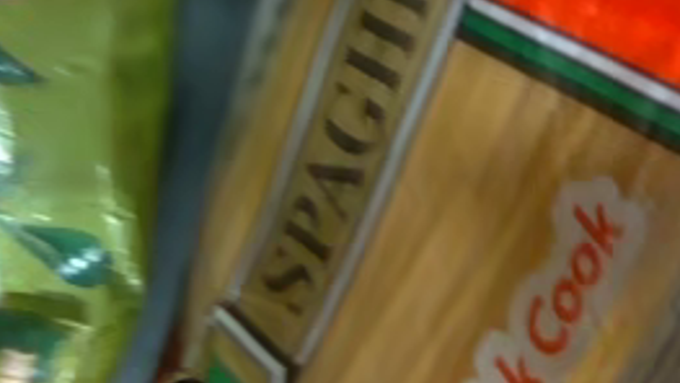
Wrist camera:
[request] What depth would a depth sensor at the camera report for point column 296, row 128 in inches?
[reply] ~4.4 inches
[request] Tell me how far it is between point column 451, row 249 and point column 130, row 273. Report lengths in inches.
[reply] ~2.1 inches
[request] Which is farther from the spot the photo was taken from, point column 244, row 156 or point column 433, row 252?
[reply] Point column 244, row 156
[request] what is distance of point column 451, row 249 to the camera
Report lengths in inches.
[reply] ~3.7 inches
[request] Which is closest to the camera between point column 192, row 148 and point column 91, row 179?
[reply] Point column 91, row 179
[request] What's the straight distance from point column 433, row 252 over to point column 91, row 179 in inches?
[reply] ~1.9 inches
